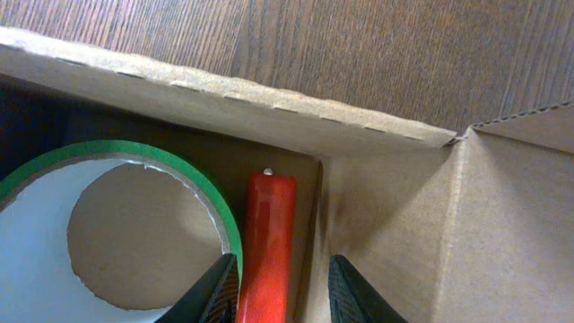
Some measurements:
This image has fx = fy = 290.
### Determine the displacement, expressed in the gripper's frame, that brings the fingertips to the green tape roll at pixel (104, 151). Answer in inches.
2.4 inches left, 1.3 inches up, 0.7 inches forward

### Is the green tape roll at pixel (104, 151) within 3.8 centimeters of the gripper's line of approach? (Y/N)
N

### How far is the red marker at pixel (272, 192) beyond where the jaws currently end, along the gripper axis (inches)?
1.7 inches

